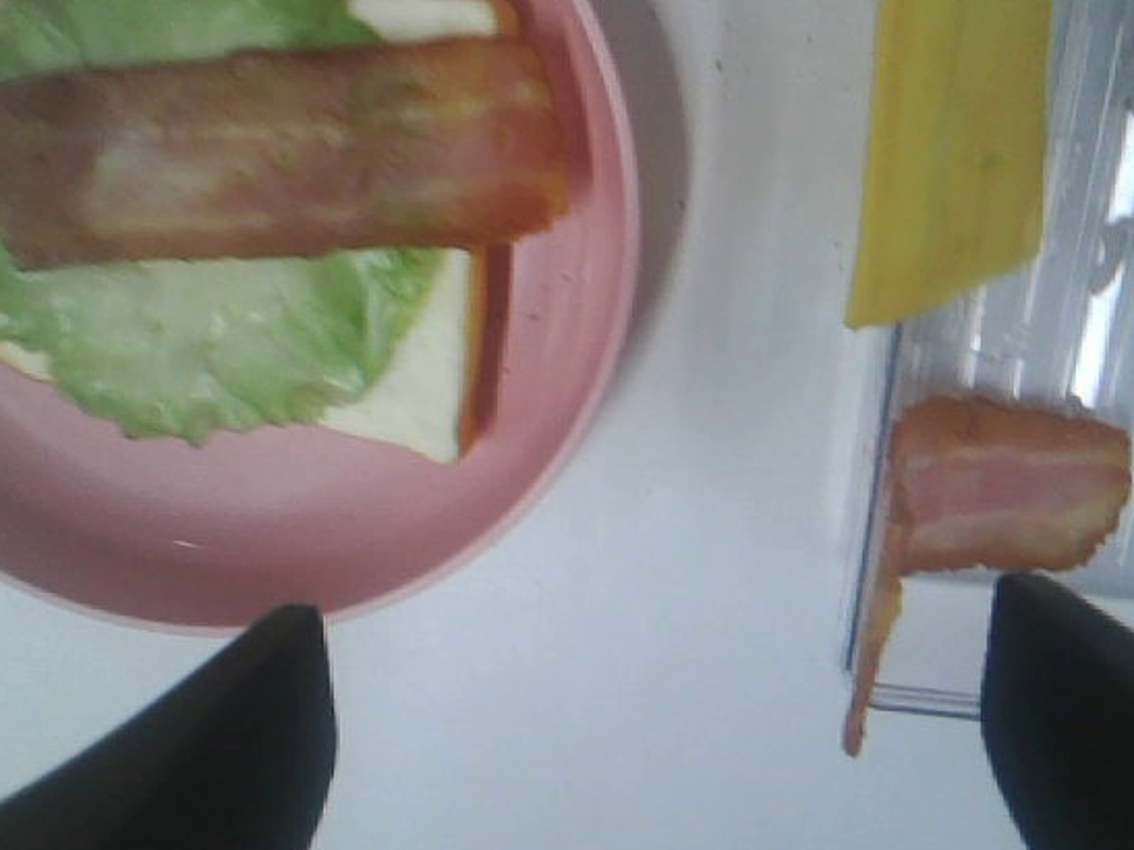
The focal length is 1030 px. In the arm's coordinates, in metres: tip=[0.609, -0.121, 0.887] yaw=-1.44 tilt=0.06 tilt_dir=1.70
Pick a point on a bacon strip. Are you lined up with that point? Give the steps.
Bacon strip: pixel (1000, 486)
Where the gripper would land: (661, 306)
Gap right in the image ~ 0.082 m
Gap up in the image ~ -0.035 m
Image right, in the arm's axes = (cos(yaw), sin(yaw)) = (cos(-1.44), sin(-1.44)) = (0.130, -0.991)
Image up, in the arm's axes = (-sin(yaw), cos(yaw)) = (0.991, 0.130)
Move = gap right * image right + gap up * image up = 0.082 * (0.130, -0.991) + (-0.035) * (0.991, 0.130) = (-0.024, -0.086) m
Goal = tip + move = (0.609, -0.121) + (-0.024, -0.086) = (0.585, -0.207) m
Distance to move = sqrt((-0.024)**2 + (-0.086)**2) = 0.089 m
Lined up (within 0.02 m)? 0.089 >= 0.02, so no
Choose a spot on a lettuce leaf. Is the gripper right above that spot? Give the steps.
Lettuce leaf: pixel (171, 349)
Where the gripper would land: (661, 306)
Gap right in the image ~ -0.111 m
Gap up in the image ~ -0.005 m
Image right, in the arm's axes = (cos(yaw), sin(yaw)) = (cos(-1.44), sin(-1.44)) = (0.130, -0.991)
Image up, in the arm's axes = (-sin(yaw), cos(yaw)) = (0.991, 0.130)
Move = gap right * image right + gap up * image up = -0.111 * (0.130, -0.991) + (-0.005) * (0.991, 0.130) = (-0.019, 0.109) m
Goal = tip + move = (0.609, -0.121) + (-0.019, 0.109) = (0.590, -0.012) m
Distance to move = sqrt((-0.019)**2 + 0.109**2) = 0.111 m
Lined up (within 0.02 m)? 0.111 >= 0.02, so no
